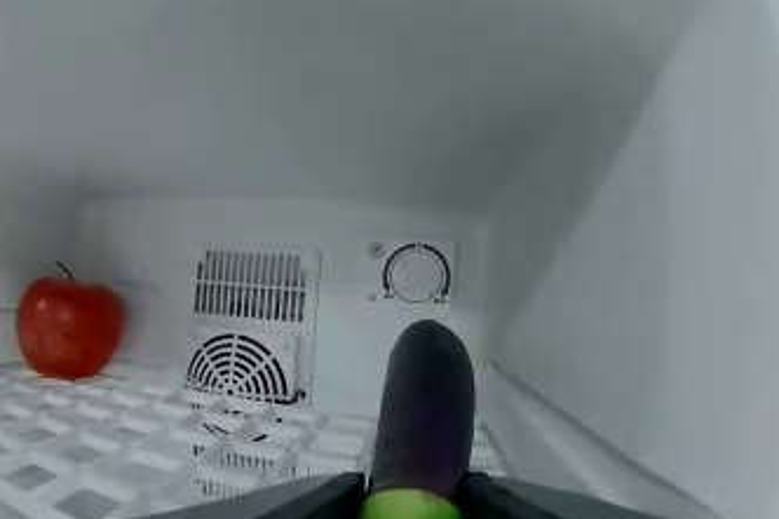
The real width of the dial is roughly 4.5 centimeters.
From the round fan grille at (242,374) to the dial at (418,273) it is 14.1 centimeters.
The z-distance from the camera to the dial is 23.9 centimeters.
